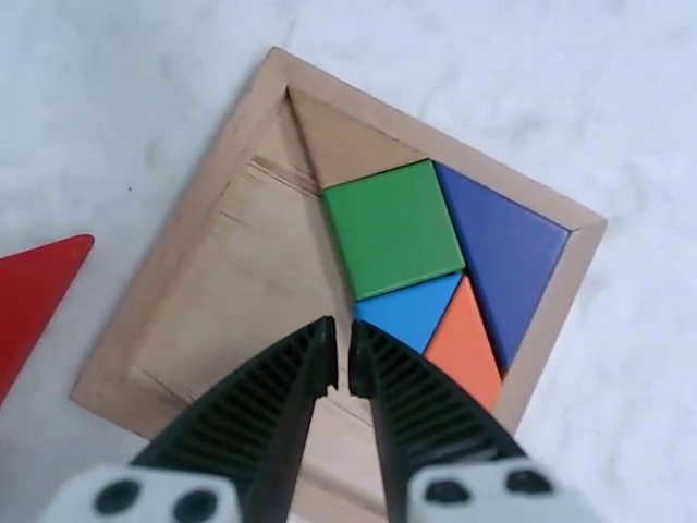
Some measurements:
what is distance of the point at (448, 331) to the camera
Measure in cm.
14.0
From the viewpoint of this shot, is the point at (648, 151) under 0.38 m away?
yes
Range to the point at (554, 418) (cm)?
14.8
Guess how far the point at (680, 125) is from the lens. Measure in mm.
162
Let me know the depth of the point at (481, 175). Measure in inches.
5.9
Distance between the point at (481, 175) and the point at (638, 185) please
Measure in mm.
54
